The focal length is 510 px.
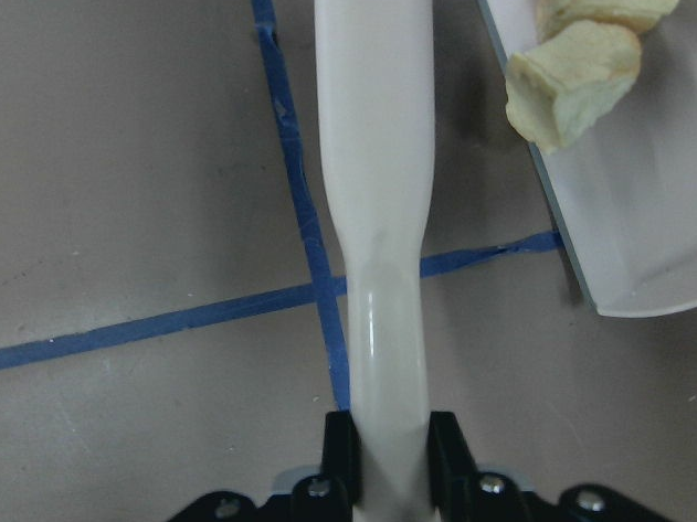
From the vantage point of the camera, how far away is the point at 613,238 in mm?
262

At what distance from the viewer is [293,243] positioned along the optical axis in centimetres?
25.5

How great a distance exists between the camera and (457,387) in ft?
0.856

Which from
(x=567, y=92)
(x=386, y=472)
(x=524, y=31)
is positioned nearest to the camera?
(x=386, y=472)

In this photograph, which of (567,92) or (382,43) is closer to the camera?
(382,43)

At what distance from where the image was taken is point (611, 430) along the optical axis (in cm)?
26.6

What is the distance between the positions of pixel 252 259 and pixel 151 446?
4.14 inches

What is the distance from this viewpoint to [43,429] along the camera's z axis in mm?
251

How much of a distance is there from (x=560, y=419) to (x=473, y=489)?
17.7 centimetres

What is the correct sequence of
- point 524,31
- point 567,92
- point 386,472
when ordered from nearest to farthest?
point 386,472 → point 567,92 → point 524,31

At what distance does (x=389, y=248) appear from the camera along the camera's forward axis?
0.511ft

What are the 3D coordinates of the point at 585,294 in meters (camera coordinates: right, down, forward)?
(0.122, 0.017, 0.263)

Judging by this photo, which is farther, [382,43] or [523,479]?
[523,479]

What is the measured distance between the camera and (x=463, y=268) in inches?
10.20

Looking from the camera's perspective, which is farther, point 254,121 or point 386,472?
point 254,121

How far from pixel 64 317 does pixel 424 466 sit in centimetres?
19.4

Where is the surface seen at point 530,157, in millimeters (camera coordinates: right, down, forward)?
(92, -53, 259)

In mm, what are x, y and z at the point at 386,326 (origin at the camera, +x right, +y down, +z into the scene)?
(11, 19, 151)

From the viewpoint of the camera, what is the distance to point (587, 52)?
213mm

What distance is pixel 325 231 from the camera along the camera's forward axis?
0.255m

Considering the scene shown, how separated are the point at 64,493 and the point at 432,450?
206mm

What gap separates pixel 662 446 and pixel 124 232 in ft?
0.974

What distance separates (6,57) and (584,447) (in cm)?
34.8
